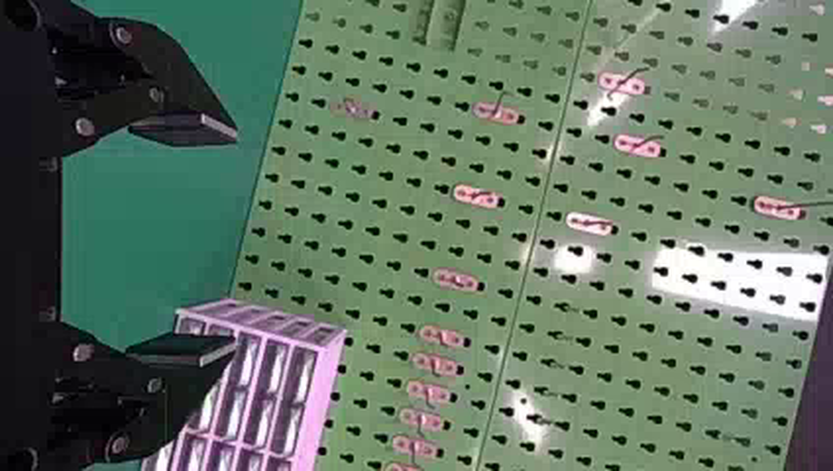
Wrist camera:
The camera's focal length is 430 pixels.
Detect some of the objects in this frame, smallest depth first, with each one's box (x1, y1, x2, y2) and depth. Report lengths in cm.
1. pink storage rack: [141, 298, 346, 471]; 58.8 cm
2. pink pegboard hook: [752, 196, 805, 222]; 71.3 cm
3. pink pegboard hook: [615, 133, 662, 159]; 72.4 cm
4. pink pegboard hook: [599, 69, 648, 98]; 72.7 cm
5. pink pegboard hook: [566, 212, 617, 236]; 72.8 cm
6. green metal pegboard: [234, 0, 833, 471]; 73.0 cm
7. pink pegboard hook: [413, 353, 462, 377]; 73.3 cm
8. pink pegboard hook: [407, 381, 454, 406]; 73.4 cm
9. pink pegboard hook: [454, 184, 505, 210]; 73.5 cm
10. pink pegboard hook: [399, 408, 444, 432]; 73.5 cm
11. pink pegboard hook: [393, 436, 442, 459]; 73.5 cm
12. pink pegboard hook: [473, 92, 523, 126]; 73.6 cm
13. pink pegboard hook: [434, 269, 483, 292]; 73.7 cm
14. pink pegboard hook: [418, 326, 470, 347]; 73.7 cm

